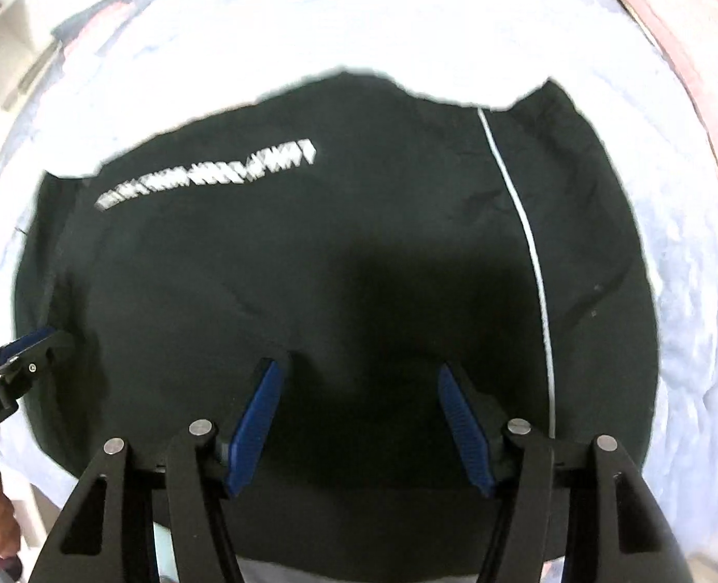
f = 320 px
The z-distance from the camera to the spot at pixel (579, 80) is 217 millimetres.
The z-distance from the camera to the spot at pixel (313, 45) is 274 millimetres.
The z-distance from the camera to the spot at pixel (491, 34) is 242 millimetres.
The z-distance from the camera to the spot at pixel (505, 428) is 73 millimetres.
